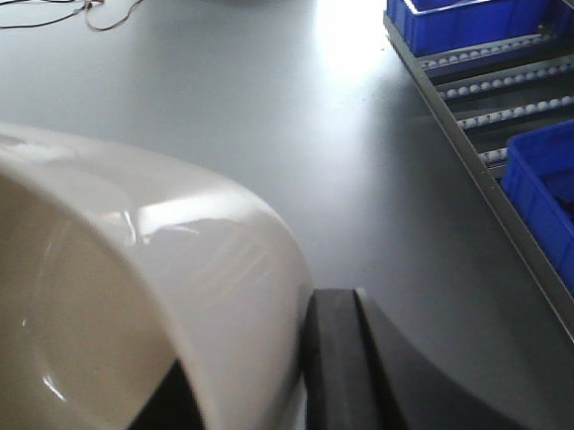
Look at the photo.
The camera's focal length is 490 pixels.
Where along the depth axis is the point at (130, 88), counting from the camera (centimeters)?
about 182.5 centimeters
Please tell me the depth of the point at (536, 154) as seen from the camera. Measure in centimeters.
about 114.2 centimeters
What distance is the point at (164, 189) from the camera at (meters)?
about 0.105 meters
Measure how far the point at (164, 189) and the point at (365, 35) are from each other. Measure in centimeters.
about 211.5 centimeters
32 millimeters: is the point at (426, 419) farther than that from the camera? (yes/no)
yes
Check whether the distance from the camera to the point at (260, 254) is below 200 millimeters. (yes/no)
yes
